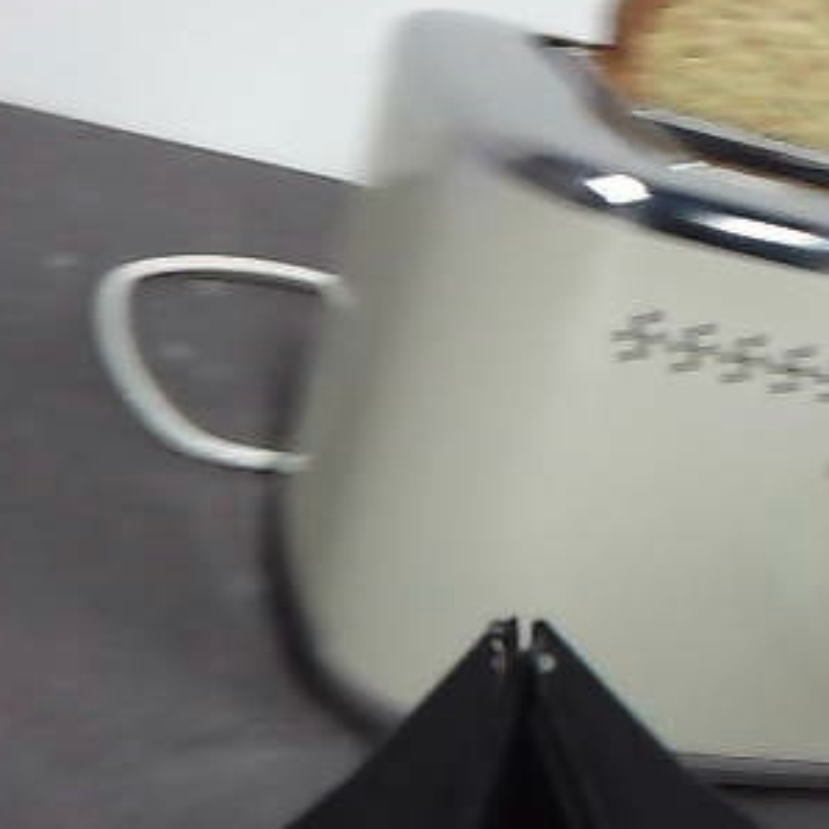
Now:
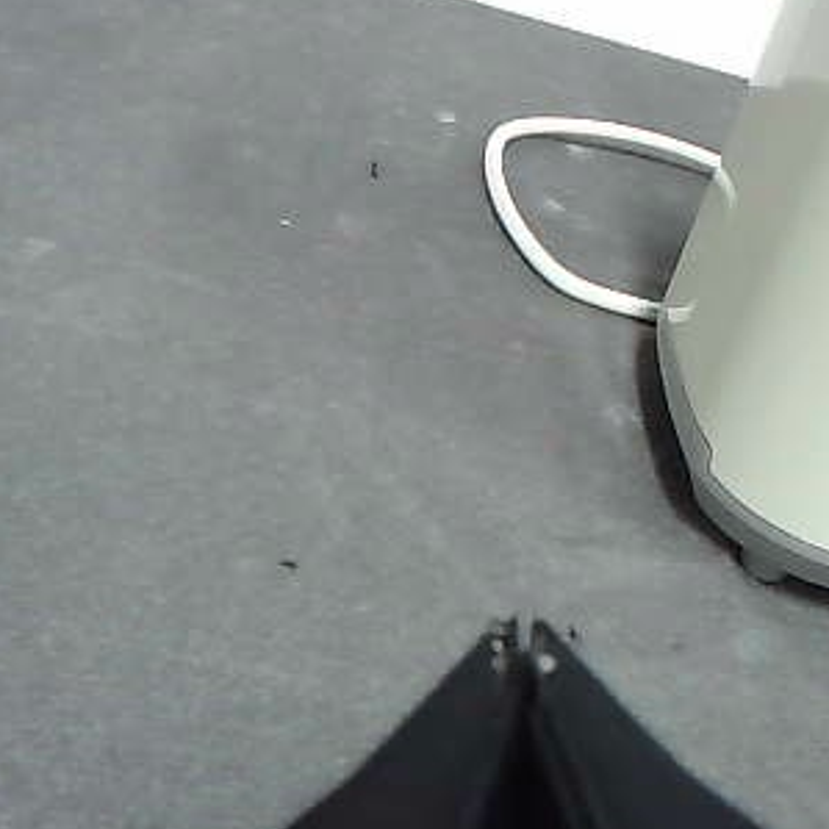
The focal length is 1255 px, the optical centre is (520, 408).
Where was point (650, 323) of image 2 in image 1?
[275, 476]
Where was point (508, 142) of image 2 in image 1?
[129, 285]
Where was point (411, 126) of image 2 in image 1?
[17, 275]
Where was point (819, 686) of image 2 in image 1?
out of view
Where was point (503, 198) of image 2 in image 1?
[121, 350]
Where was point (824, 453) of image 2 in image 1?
[426, 628]
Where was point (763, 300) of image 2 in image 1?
[356, 482]
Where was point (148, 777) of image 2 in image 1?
out of view
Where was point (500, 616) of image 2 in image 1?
out of view
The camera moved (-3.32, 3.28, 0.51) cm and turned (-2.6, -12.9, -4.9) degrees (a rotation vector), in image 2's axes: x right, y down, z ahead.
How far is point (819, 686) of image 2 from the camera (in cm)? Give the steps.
Same point in image 1: out of view, so can't triangulate
Depth ≈ 33.2 cm
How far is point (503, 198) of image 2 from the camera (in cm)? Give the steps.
Same point in image 1: (121, 350)
Lens distortion: small
Corrected for the turn = (121, 350) rotated by (2.6, 12.9, 4.9) degrees = (423, 276)
Disparity in x = 423 - 503 = -80 px
Pixels from centre = 423 - 520 = -97 px
Depth = (focal length · move right - pixels from centre · move ahead) / disparity = (1255 · (-3.32) - (-97) · 0.51) / (-80) = (-4166.6 - (-49.47)) / (-80) = -4117.13 / (-80) = 51.5 cm
